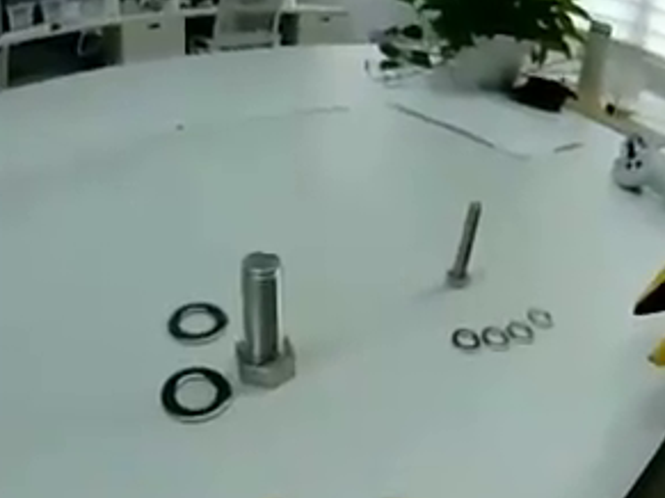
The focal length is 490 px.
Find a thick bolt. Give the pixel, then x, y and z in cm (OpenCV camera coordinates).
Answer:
(261,320), at (-3.4, 3.4, 22.7)

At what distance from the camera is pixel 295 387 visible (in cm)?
24.5

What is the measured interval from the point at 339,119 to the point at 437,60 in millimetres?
346

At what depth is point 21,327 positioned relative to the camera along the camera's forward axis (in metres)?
0.260

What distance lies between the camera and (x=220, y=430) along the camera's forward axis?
0.710 ft

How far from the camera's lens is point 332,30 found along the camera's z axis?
9.443ft

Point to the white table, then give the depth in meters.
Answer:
(23, 195), 0.418 meters

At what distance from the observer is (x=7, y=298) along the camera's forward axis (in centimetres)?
28.4

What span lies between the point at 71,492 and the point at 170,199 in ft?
0.939

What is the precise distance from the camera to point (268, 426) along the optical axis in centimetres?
22.1

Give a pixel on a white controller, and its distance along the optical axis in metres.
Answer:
(654, 165), 0.530 metres

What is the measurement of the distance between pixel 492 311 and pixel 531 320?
2.8cm

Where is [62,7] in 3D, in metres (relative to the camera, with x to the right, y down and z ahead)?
(-1.726, -1.613, 2.515)

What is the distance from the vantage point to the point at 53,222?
0.372 m

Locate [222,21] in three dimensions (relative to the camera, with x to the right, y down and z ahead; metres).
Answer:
(-0.652, -1.390, 2.660)

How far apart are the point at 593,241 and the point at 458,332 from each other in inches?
8.73

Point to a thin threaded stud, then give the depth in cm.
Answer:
(467, 241), 32.0 cm

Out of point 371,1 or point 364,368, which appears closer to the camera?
point 364,368

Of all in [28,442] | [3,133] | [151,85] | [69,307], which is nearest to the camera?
[28,442]

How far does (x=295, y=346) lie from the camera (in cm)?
27.1

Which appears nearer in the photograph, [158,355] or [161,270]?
[158,355]
